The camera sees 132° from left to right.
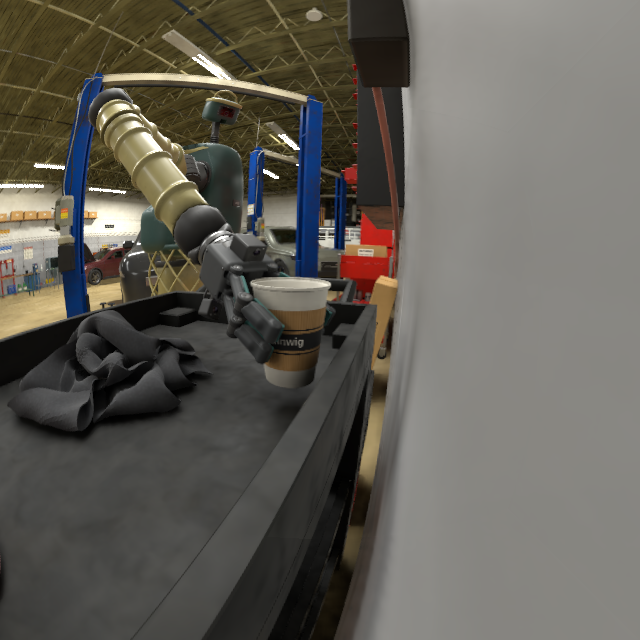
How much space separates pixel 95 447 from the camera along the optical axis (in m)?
0.187

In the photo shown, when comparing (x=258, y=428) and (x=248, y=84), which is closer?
(x=258, y=428)

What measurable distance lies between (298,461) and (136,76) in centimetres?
438.2

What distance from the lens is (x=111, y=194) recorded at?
11.856 metres

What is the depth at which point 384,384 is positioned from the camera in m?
2.123

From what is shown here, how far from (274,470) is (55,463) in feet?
0.756

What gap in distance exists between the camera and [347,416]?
0.876 feet

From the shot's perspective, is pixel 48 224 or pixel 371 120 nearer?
pixel 371 120

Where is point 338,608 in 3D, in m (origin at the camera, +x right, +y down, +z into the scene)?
(0.058, 0.900, 0.532)

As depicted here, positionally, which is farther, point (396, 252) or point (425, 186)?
point (396, 252)

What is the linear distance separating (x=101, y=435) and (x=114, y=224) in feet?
59.352

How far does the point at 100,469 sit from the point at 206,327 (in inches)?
17.94

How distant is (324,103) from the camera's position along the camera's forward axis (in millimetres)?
5525

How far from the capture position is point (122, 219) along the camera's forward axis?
515.77 inches

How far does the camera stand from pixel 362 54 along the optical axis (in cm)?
19.2

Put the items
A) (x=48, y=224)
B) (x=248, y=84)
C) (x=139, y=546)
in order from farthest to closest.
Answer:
(x=48, y=224) > (x=248, y=84) > (x=139, y=546)

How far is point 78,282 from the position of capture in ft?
7.726

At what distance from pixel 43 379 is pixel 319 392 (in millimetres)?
355

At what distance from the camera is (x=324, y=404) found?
0.184 metres

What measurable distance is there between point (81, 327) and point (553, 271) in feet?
1.480

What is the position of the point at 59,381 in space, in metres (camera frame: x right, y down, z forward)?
(-0.341, 0.081, 0.245)

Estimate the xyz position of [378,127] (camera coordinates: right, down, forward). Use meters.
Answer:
(0.186, -0.611, 0.725)

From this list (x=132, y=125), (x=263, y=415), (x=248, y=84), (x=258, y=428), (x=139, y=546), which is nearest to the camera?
(x=139, y=546)
